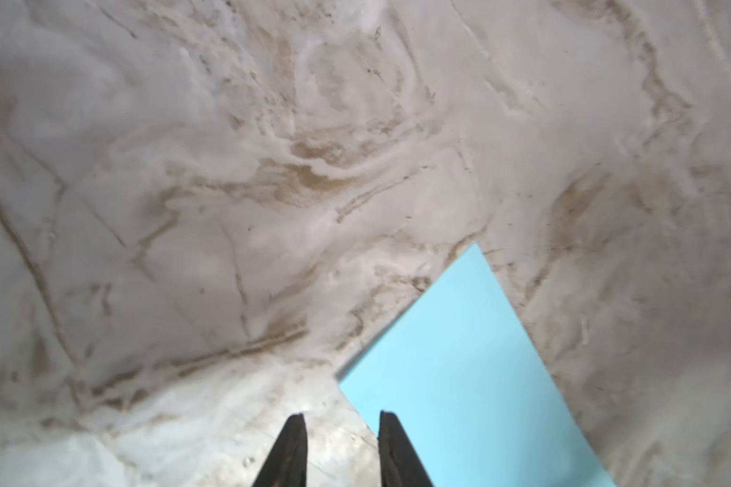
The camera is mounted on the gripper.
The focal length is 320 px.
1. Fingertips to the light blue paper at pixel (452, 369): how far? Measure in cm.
approx. 9.2 cm
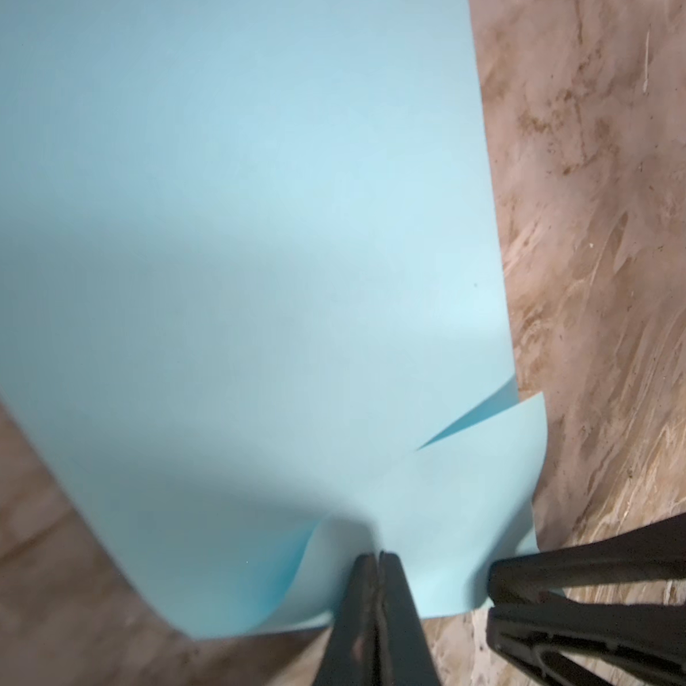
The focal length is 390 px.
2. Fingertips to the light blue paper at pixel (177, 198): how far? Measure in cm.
approx. 8.7 cm
